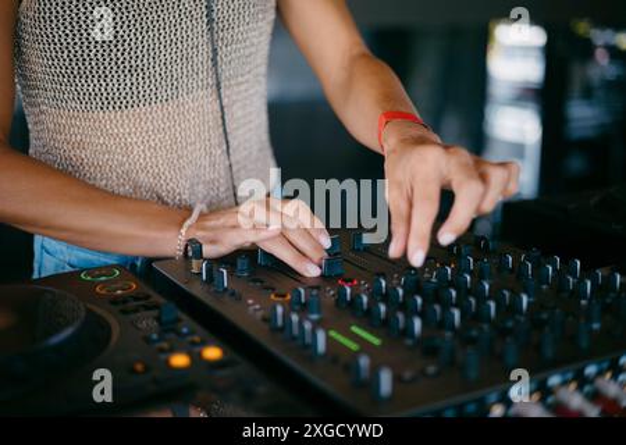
> Range to the red wristband at 395,117 in centimetres?
150 centimeters
